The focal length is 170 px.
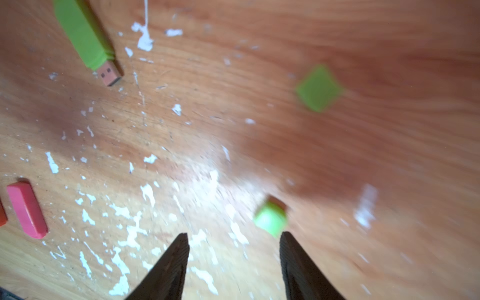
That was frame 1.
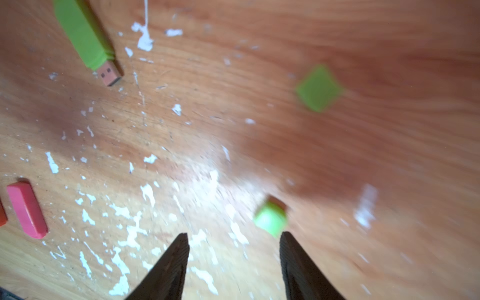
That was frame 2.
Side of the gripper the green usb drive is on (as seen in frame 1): left
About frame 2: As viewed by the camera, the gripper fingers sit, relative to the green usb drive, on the right.
